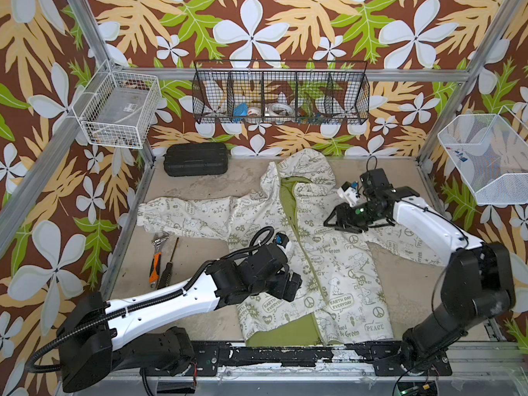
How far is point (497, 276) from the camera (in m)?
0.466
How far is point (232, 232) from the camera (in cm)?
98.3
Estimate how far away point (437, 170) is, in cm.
118.0
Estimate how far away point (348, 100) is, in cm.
101.7
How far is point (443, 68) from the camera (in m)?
0.956
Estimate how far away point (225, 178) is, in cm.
116.5
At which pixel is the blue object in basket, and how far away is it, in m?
(242, 110), 0.944 m
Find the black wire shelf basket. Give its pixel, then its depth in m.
(239, 91), 0.977 m
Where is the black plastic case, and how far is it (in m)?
(180, 159), 1.161 m
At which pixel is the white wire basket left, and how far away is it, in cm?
(120, 110), 87.3 cm
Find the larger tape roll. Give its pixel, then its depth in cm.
(280, 109), 100.2 cm
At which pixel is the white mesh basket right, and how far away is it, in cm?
(502, 162), 83.0 cm
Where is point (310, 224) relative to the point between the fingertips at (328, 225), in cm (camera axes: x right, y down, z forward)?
-3.5, 1.5, 15.1
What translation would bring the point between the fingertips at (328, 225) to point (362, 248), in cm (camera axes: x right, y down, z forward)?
12.8, 8.6, 7.7
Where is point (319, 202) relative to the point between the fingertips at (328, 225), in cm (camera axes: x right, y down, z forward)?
0.3, -6.2, 19.9
